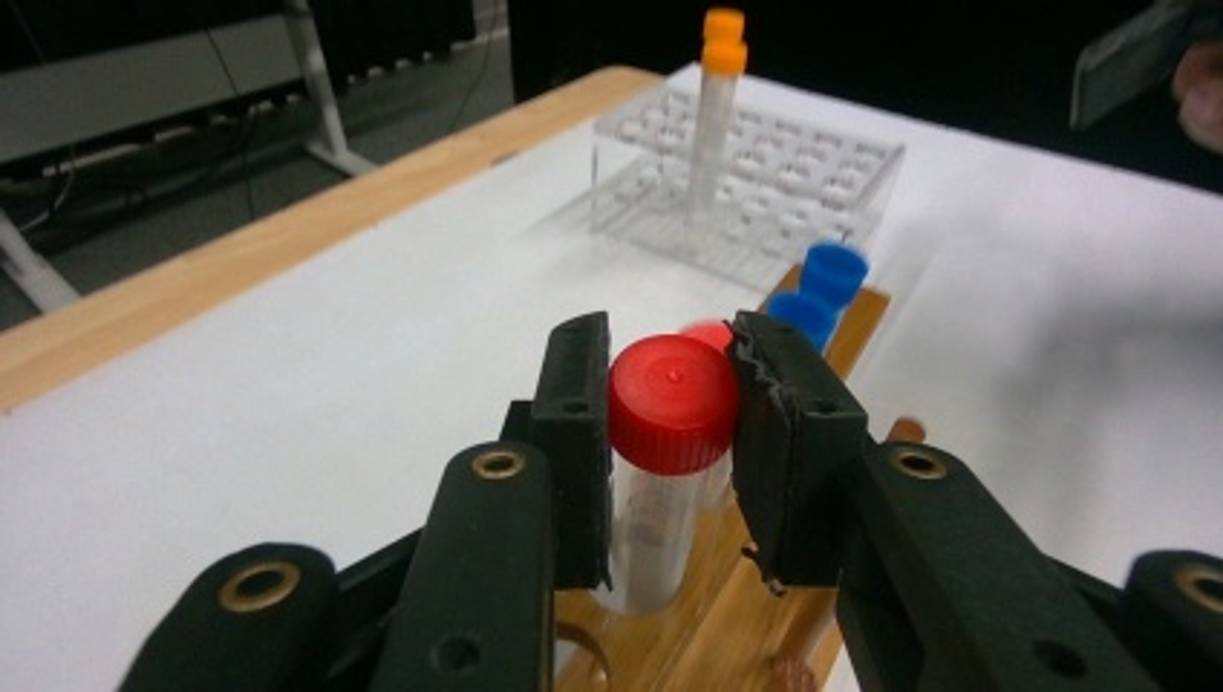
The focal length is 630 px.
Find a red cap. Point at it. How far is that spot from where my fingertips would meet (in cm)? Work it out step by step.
Where the fingertips would meet: at (664, 388), depth: about 11.4 cm
Red cap: at (673, 390), depth: about 9.0 cm
Forward = object depth - fingertip depth = 9.0 - 11.4 = -2.4 cm
Right of the fingertips: about -0.1 cm
Down from the fingertips: about -0.1 cm
Total distance = sqrt(forward^2 + right^2 + down^2) = sqrt((-2.4)^2 + (-0.1)^2 + (-0.1)^2) = 2.4 cm
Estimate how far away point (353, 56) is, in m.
2.22
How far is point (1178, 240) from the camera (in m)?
0.41
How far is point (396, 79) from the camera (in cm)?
233.7
